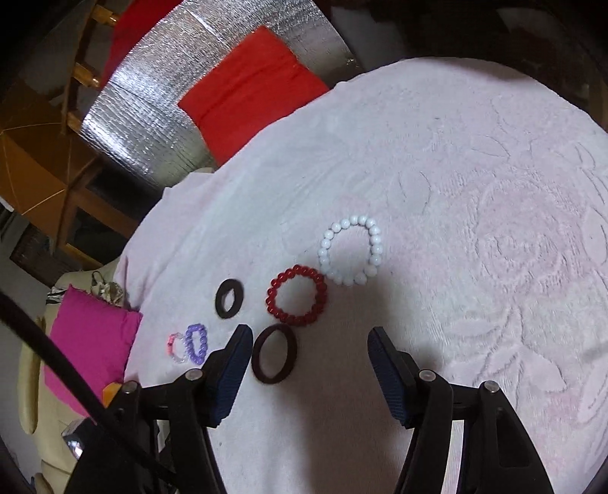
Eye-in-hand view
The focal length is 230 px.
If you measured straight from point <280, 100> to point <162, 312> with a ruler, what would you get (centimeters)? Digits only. 60.5
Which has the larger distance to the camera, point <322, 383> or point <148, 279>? point <148, 279>
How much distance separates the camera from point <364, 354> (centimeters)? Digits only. 15.5
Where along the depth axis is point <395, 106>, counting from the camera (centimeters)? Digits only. 26.5
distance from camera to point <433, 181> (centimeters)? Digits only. 18.2
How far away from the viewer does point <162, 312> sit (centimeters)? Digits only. 39.2
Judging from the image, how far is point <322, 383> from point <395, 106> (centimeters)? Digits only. 36.0
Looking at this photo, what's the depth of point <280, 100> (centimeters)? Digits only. 52.6
